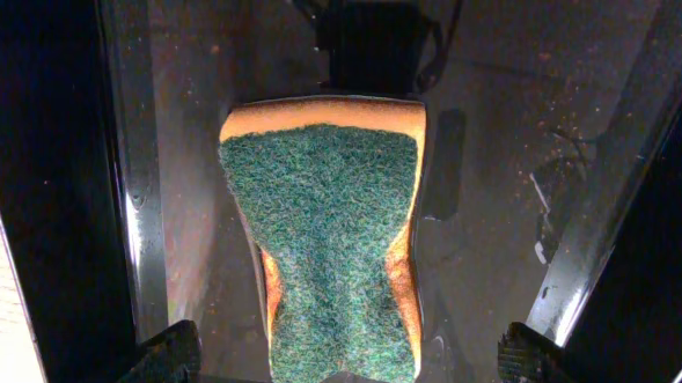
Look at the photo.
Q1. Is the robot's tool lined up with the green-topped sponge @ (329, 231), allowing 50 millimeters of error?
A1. Yes

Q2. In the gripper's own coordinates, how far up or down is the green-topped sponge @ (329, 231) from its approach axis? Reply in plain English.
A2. For the arm to point straight at the green-topped sponge @ (329, 231), its up/down shift in the tool frame is 0.9 inches up.

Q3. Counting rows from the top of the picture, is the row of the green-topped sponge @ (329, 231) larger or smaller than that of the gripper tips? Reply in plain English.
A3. The row number is smaller for the green-topped sponge @ (329, 231).

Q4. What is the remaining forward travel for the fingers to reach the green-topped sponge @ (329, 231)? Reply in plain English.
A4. Depth-wise, along the approach, the green-topped sponge @ (329, 231) lies in front of the fingers by 0.6 inches.

